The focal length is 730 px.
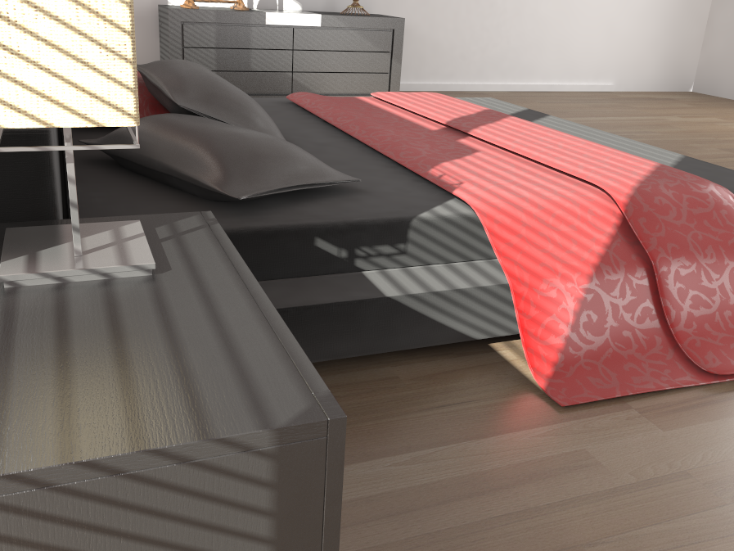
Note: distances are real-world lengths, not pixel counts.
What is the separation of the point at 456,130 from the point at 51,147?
195cm

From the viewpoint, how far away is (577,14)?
21.2 feet

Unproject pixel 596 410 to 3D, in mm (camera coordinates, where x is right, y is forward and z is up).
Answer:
(493, 1568, -289)

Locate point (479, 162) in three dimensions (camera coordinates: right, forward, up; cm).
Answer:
(34, 221, 34)

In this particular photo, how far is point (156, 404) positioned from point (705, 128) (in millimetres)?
5327

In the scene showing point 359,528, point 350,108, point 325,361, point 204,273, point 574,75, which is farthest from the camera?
point 574,75

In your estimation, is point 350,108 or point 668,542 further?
point 350,108

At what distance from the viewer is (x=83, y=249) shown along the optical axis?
1.05 metres

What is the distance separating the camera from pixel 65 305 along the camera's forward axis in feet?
3.00

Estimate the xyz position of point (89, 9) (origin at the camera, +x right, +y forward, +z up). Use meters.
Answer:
(-0.34, 0.88, 0.32)

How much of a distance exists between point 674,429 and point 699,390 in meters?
0.21

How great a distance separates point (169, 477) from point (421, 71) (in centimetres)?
579

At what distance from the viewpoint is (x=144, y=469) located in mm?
660

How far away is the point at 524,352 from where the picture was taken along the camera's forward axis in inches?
65.4

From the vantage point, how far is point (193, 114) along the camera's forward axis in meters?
2.08

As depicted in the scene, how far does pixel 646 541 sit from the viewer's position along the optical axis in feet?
3.94

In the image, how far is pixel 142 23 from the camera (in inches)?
203

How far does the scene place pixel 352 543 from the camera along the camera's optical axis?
1154 millimetres

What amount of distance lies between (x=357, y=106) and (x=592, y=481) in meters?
2.11

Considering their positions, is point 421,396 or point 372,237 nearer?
point 421,396

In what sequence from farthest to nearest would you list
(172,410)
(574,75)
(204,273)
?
(574,75) > (204,273) > (172,410)

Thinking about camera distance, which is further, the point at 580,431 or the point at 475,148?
the point at 475,148

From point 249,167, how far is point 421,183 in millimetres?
548
